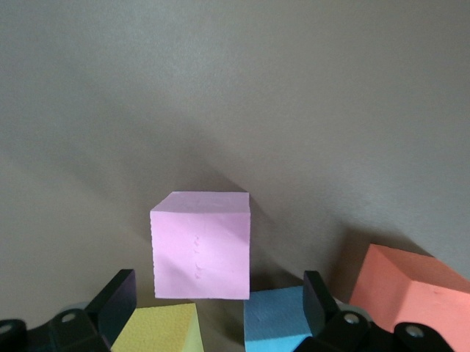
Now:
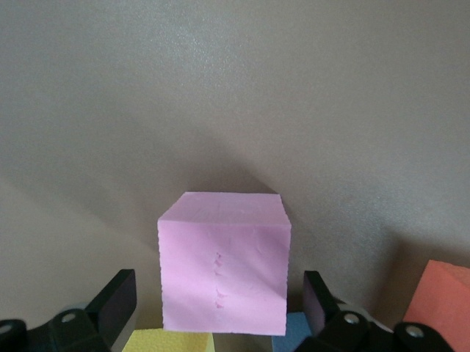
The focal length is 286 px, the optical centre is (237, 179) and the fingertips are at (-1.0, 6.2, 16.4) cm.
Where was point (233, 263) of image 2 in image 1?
[208, 243]
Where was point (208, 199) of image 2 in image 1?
[191, 196]
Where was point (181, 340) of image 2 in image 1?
[170, 314]
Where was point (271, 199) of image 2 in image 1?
[241, 196]
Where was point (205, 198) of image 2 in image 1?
[188, 196]
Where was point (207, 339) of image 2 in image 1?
[191, 313]
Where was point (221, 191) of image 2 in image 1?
[202, 190]
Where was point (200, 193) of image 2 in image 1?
[184, 192]
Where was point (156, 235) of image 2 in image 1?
[148, 222]
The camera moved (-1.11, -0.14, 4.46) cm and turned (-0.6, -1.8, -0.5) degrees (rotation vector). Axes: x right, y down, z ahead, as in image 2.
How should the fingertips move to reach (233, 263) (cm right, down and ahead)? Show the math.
Same point in image 1: (208, 243)
Lens distortion: small
Corrected for the turn = (208, 243) rotated by (0.6, 1.8, 0.5) degrees = (217, 239)
Parallax in y = 239 − 263 = -24 px
Pixels from centre = 239 − 179 = 60 px
Depth = (focal length × move down − pixels from centre × move ahead) / parallax = (286 × (-0.14) − 60 × 4.46) / (-24) = (-40.04 − 267.6) / (-24) = -307.64 / (-24) = 12.8 cm
Right of the camera = (x − centre x) × depth / focal length = (233 − 237) × 12.8 / 286 = -0.2 cm
Down from the camera = (y − centre y) × depth / focal length = (263 − 179) × 12.8 / 286 = 3.8 cm
From the fingertips = (right, down, depth) − fingertips = (-0.2, 3.8, 12.8) − (-1.0, 6.2, 16.4) = (0.8, -2.4, -3.6) cm
Would closing now pinch that exact spot? no
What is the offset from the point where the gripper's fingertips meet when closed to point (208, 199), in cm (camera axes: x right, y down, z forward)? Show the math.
Same point in image 1: (191, 196)
Lens distortion: small
Corrected for the turn = (191, 196) rotated by (0.6, 1.8, 0.5) degrees = (200, 193)
Parallax in x = 200 − 208 = -8 px, too small to triangulate
Depth ≈ 17.3 cm
Right of the camera = (x − centre x) × depth / focal length = (208 − 237) × 17.3 / 286 = -1.8 cm
Down from the camera = (y − centre y) × depth / focal length = (199 − 179) × 17.3 / 286 = 1.2 cm
From the fingertips = (right, down, depth) − fingertips = (-1.8, 1.2, 17.3) − (-1.0, 6.2, 16.4) = (-0.8, -5.0, 0.9) cm
Would closing now pinch that exact spot? no
